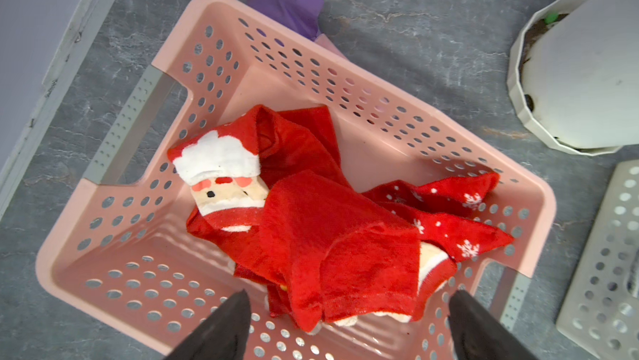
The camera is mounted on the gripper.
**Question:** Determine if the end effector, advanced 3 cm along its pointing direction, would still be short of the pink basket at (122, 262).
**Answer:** Yes

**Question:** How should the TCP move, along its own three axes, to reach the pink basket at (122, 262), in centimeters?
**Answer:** 17.5 cm left, 5.8 cm down, 7.5 cm forward

